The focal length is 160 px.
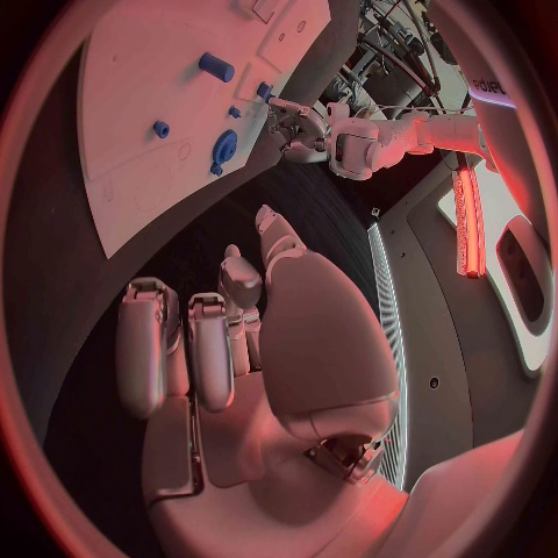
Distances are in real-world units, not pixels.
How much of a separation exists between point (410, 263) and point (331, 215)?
3.692 feet

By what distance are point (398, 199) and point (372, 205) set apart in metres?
0.553

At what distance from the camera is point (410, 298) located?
4.190 ft

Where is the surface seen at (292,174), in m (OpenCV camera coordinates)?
(0.210, -0.965, 1.666)

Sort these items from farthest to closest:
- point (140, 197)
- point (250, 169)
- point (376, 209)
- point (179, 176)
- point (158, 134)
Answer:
point (376, 209), point (250, 169), point (179, 176), point (140, 197), point (158, 134)

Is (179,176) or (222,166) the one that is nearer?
(179,176)

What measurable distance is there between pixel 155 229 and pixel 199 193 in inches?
4.83

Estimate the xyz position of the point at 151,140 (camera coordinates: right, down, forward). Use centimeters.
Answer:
(-12.6, -11.4, 10.7)

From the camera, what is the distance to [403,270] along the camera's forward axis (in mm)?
1545

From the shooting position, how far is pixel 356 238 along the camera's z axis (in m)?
2.090

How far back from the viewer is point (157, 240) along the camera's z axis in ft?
0.844

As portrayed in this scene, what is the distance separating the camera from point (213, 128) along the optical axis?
0.639 feet

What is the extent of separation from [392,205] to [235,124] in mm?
3383

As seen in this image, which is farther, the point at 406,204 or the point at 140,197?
the point at 406,204

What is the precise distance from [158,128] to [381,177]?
3348 millimetres

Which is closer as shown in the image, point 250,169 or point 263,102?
point 263,102

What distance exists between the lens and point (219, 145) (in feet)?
0.749

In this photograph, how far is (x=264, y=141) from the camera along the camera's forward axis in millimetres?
414

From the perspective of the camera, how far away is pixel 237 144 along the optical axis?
0.299m

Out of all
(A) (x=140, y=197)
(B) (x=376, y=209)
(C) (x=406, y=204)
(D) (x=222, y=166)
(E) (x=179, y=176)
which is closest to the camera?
(A) (x=140, y=197)

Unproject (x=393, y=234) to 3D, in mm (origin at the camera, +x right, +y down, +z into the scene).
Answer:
(1922, -571, 2058)

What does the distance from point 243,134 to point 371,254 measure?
2.633 m

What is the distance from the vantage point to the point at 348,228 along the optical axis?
2.034 meters
